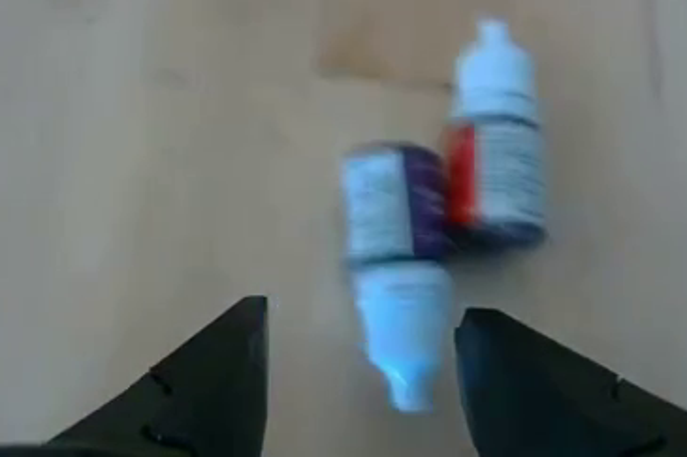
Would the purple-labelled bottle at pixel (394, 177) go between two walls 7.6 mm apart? no
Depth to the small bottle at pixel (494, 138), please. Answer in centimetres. 11.5 cm
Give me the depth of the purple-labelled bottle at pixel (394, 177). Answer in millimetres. 113 mm
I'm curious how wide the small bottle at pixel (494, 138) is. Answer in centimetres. 1.8 cm
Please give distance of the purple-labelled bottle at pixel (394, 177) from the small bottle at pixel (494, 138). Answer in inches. 0.8 in
